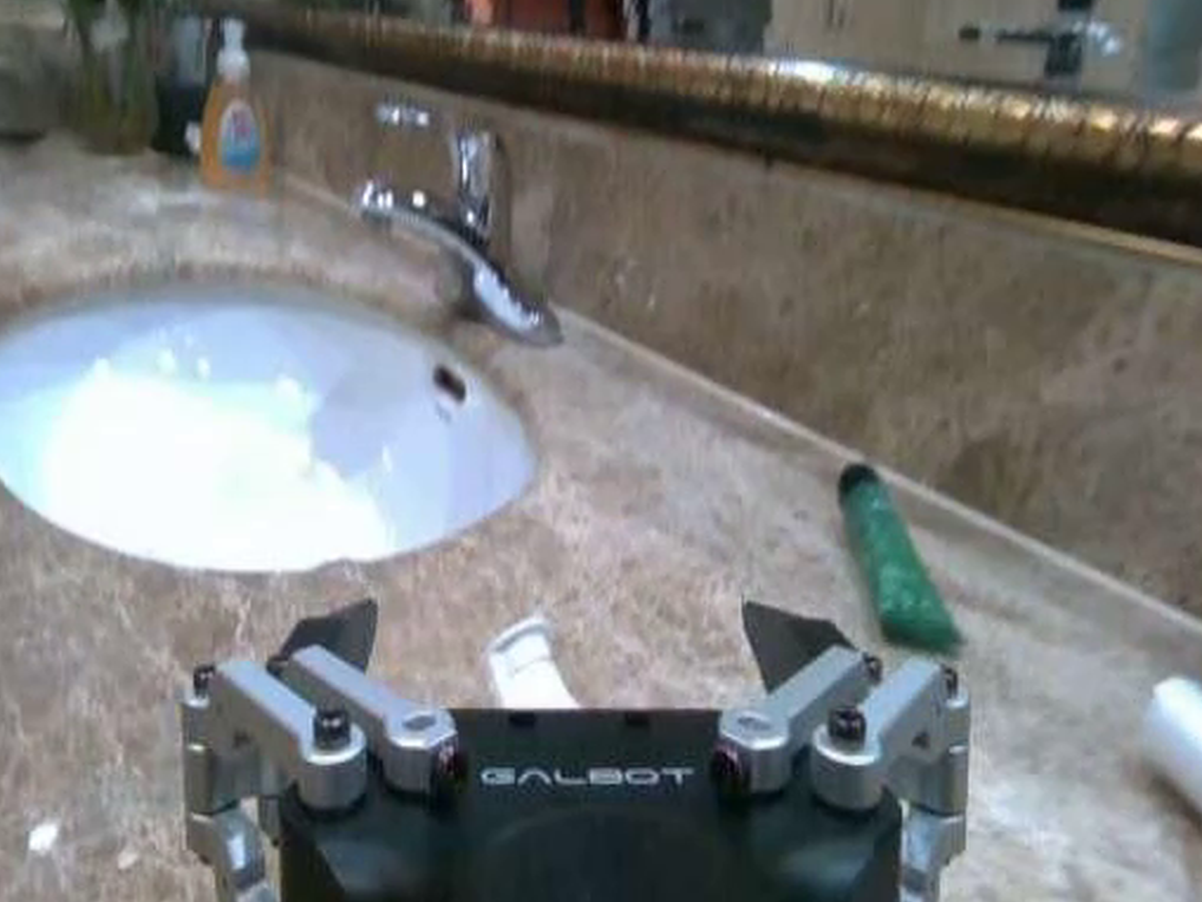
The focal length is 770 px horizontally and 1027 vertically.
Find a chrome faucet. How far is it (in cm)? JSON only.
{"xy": [471, 227], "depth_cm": 61.7}
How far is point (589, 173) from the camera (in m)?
0.642
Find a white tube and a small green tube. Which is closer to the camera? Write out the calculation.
White tube: at (523, 671), depth ~ 29.6 cm
Small green tube: at (917, 619), depth ~ 33.2 cm
Comparison: 29.6 < 33.2
Closer: white tube
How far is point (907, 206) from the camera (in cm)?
45.1
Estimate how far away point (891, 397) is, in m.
0.468
